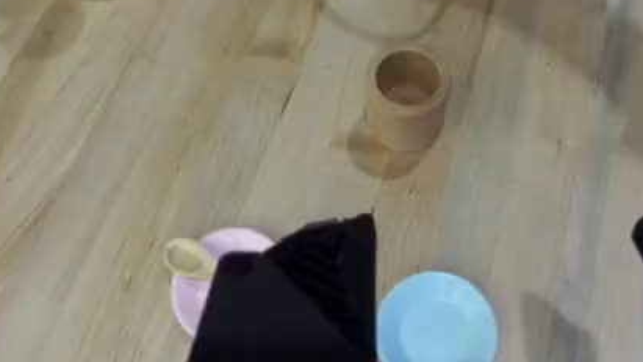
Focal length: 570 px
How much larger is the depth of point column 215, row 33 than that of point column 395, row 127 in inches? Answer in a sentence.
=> Point column 215, row 33 is 3.6 in farther back.
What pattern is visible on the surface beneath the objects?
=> Streaked wood grain
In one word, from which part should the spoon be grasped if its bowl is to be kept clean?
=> Handle
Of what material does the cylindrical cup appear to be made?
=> Light-coloured wood
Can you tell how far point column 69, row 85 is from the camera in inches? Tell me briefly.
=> Roughly 18.7 in from the viewpoint.
